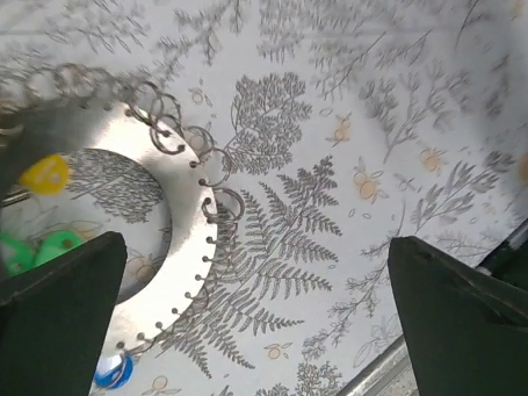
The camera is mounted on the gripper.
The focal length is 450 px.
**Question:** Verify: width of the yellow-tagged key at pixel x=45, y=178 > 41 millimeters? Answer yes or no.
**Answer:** No

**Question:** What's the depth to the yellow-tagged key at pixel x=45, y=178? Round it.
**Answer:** 24 centimeters

